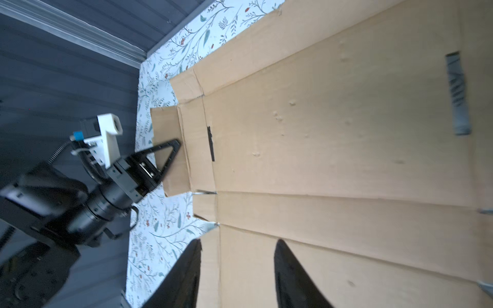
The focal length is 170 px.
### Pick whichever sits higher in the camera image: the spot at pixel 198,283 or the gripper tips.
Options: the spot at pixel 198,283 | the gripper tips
the gripper tips

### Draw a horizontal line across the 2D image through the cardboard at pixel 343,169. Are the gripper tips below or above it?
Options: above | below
below

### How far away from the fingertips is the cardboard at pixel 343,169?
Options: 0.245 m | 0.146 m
0.146 m

